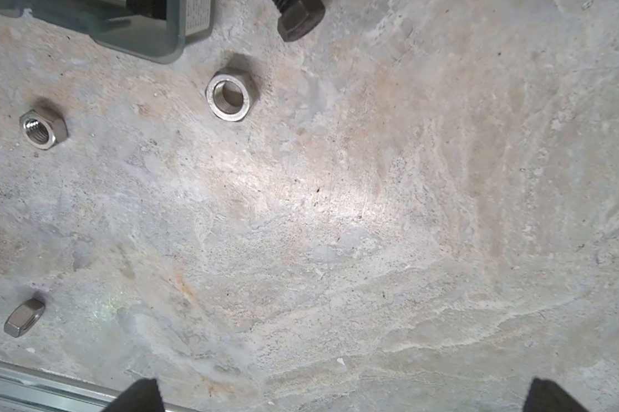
Suppose a hand presses on the camera-view right side of the silver nut at <43, 125> and shoves it sideways; will the silver nut at <43, 125> go toward the gripper or away from the gripper?
1) away from the gripper
2) toward the gripper
1)
If the gripper must move toward the silver nut at <43, 125>, should it shift left or right in the camera image?
1) right
2) left
2)
